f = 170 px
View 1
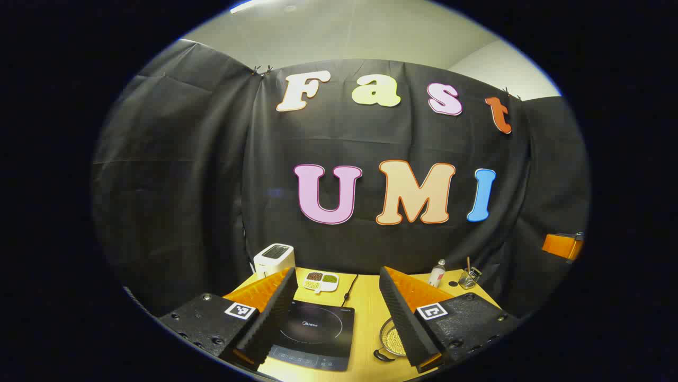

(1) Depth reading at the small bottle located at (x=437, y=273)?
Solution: 52.7 cm
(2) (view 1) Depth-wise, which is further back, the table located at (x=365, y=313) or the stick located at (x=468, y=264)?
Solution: The stick
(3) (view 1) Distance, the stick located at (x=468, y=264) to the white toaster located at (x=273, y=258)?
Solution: 87.8 cm
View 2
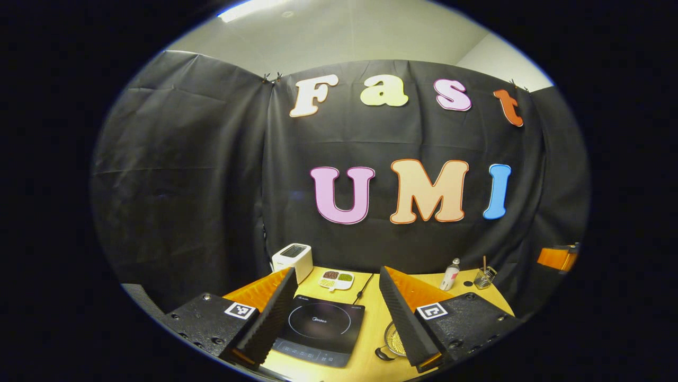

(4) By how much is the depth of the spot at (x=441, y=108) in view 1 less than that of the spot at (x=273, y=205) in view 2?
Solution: 27.6 cm
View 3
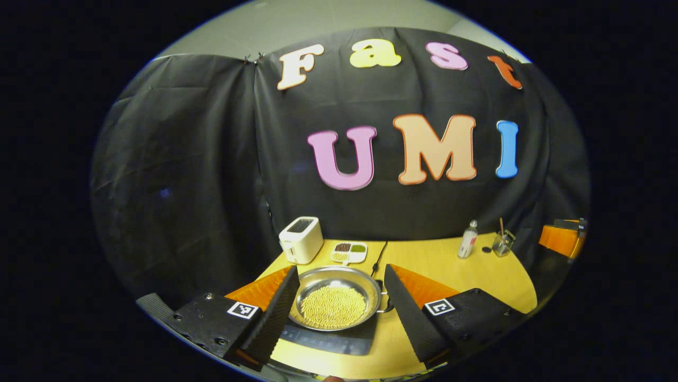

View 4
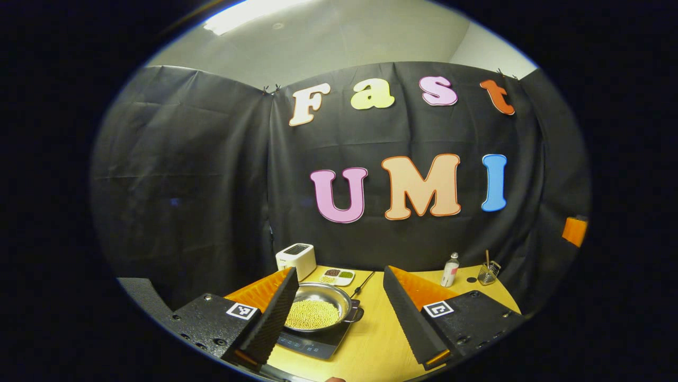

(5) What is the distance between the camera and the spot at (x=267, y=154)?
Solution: 97.6 cm
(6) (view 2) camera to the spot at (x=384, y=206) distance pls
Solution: 69.4 cm
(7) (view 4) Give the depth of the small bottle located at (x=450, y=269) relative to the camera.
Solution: 47.9 cm
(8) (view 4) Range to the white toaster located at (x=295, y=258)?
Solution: 66.8 cm
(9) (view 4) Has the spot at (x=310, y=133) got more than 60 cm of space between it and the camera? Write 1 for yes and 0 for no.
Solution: 1
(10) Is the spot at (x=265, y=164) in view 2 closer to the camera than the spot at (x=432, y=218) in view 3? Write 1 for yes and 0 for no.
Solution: 0
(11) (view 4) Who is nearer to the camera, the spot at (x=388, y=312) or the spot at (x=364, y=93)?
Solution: The spot at (x=388, y=312)
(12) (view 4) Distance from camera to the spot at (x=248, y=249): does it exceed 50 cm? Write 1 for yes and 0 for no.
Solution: 1
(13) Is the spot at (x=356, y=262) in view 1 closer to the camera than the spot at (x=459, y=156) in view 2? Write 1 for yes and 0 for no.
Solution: 0
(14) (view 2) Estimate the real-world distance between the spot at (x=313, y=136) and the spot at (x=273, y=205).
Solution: 45.4 cm
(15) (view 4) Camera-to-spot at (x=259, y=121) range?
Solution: 90.9 cm
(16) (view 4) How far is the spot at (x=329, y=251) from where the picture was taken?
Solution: 83.8 cm
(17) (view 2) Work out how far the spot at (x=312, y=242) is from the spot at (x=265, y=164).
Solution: 54.5 cm
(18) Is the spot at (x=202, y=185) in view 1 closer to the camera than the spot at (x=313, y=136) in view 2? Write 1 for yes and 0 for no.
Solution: 1
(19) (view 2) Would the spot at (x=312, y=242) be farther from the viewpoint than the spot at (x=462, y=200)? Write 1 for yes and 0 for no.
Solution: 1
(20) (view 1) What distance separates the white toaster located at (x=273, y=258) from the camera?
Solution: 60.2 cm
